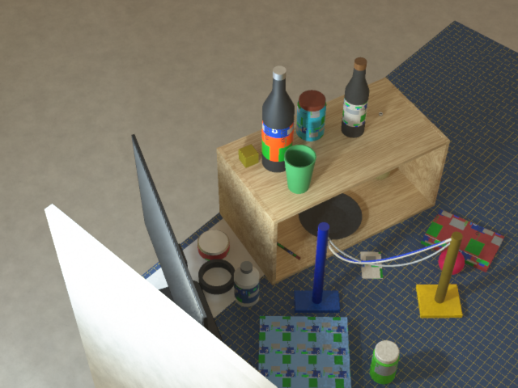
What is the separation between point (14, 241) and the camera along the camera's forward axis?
3.459 meters

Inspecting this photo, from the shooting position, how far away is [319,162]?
2215 mm

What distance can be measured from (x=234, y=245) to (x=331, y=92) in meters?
1.797

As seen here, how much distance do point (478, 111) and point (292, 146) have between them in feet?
2.803

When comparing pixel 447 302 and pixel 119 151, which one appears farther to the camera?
pixel 119 151

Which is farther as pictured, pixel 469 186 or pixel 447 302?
pixel 469 186

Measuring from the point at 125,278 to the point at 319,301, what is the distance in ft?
2.047

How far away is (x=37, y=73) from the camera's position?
4.095 metres

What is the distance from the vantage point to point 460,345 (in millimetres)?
2172

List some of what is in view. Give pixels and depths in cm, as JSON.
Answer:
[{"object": "book", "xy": [473, 242], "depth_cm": 236.4}]

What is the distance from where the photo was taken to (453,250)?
2068mm

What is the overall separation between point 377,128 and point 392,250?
33.2 cm

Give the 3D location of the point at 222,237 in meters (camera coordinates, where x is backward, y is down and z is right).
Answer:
(-2.341, 0.114, -0.097)

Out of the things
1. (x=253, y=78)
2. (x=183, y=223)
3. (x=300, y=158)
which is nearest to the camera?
(x=300, y=158)

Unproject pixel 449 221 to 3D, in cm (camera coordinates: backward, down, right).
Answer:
(-240.9, 7.6, 51.7)

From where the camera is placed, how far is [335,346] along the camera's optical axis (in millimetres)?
2120

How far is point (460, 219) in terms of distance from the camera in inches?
95.06

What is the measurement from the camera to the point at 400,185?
8.192ft
